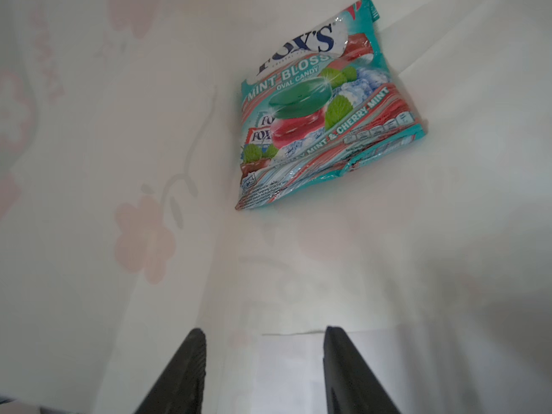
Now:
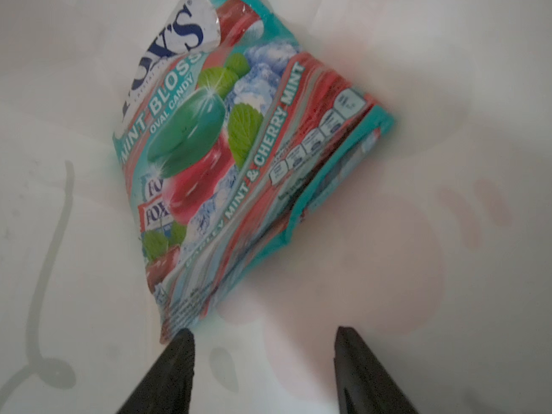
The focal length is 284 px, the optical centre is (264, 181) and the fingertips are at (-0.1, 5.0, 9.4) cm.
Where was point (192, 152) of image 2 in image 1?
[299, 110]
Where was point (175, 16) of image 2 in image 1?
[320, 27]
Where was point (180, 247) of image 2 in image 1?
[271, 158]
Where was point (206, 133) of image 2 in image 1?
[313, 103]
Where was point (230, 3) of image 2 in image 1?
[358, 36]
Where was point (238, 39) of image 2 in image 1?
[353, 59]
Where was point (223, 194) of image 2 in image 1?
[309, 140]
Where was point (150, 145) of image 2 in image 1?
[273, 96]
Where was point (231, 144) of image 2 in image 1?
[326, 115]
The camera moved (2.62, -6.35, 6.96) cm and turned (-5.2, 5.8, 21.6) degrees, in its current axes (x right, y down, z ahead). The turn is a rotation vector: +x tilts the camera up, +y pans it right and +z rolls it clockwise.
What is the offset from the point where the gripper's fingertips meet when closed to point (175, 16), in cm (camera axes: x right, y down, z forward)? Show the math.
Same point in image 1: (320, 27)
Lens distortion: small, but non-square pixels can throw off triangulation
Estimated depth: about 15.5 cm
Right of the camera: about -4.9 cm
Down from the camera: about -8.5 cm
Offset = (right, down, depth) - fingertips = (-4.9, -8.5, 15.5) - (-0.1, 5.0, 9.4) = (-4.8, -13.5, 6.1) cm
Is that point where the fingertips would close? no
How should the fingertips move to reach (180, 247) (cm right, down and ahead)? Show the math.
Same point in image 1: (271, 158)
Lens distortion: small
With the camera's turn undone = (271, 158) rotated by (5.2, -5.8, -21.6) degrees = (229, 137)
Disparity in y = 137 - 247 = -110 px
Pixels from centre = 137 - 181 = -44 px
Depth = (focal length * move down - pixels from centre * move ahead) / disparity = (284 * (-6.35) - (-44) * 6.96) / (-110) = (-1803.4 - (-306.24)) / (-110) = -1497.16 / (-110) = 13.6 cm
Right of the camera: about -4.0 cm
Down from the camera: about 2.9 cm
Offset = (right, down, depth) - fingertips = (-4.0, 2.9, 13.6) - (-0.1, 5.0, 9.4) = (-3.9, -2.1, 4.2) cm
Is that point where the fingertips would close? no
